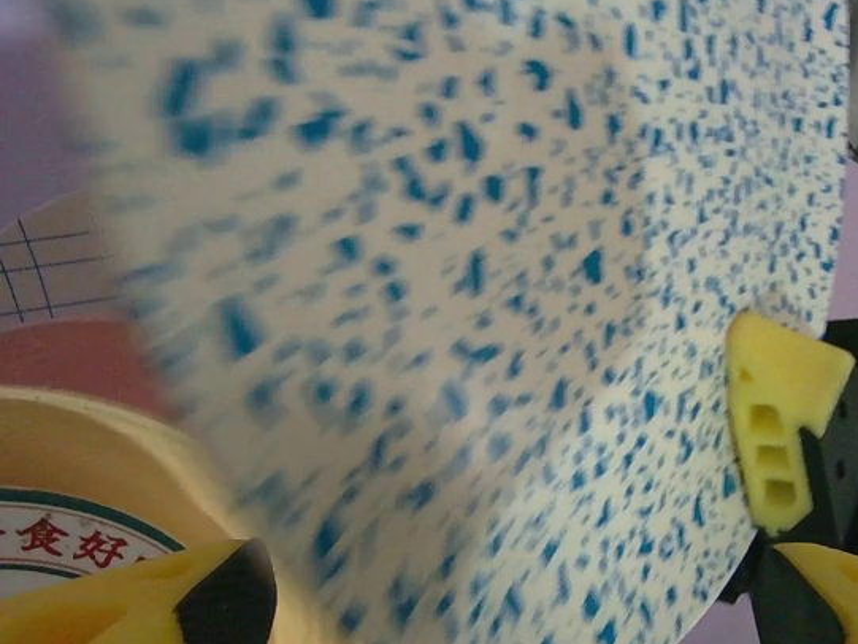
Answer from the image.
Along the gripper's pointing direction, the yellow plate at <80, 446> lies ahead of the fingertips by 7.2 cm.
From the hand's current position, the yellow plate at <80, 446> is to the left.
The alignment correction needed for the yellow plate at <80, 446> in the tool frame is 12.8 cm left and 4.4 cm down.
